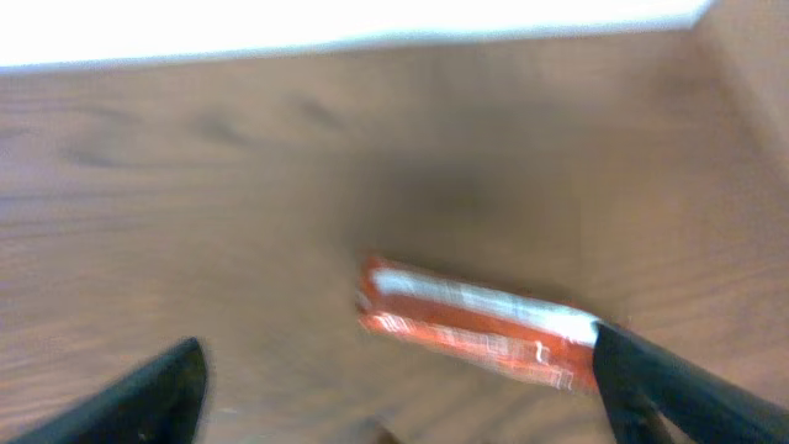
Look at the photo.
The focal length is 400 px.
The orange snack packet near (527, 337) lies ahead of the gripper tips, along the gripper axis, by 116 millimetres.
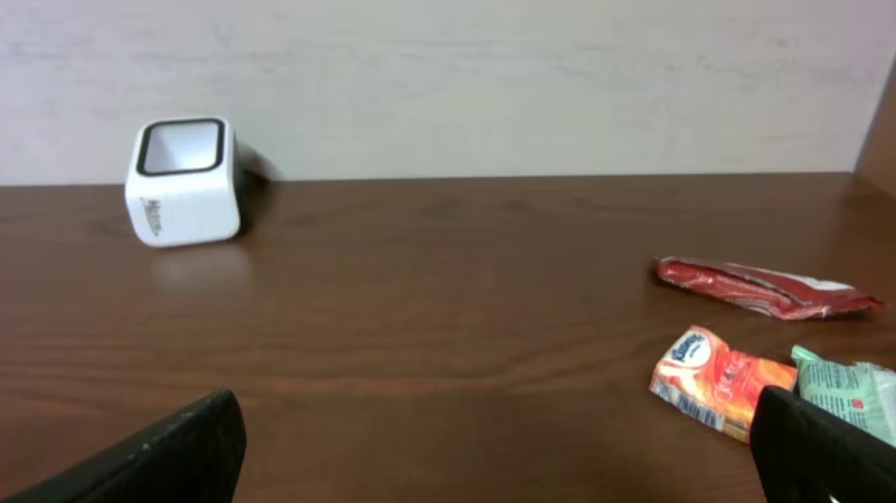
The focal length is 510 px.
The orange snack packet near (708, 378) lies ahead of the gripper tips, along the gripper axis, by 176 millimetres.
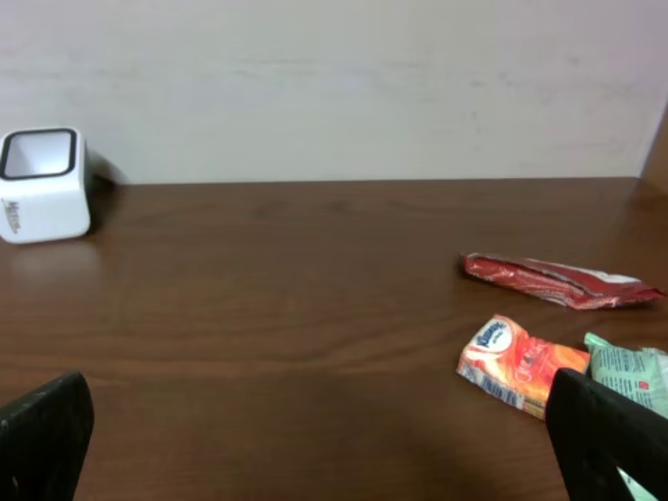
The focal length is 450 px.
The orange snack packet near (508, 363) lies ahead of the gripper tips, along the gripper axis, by 175 millimetres.
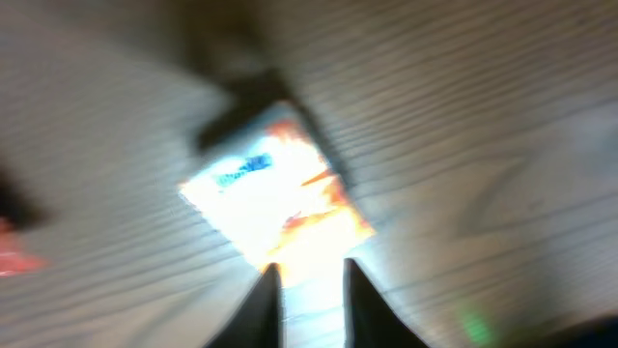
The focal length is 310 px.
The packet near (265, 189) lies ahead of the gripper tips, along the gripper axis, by 43 millimetres.
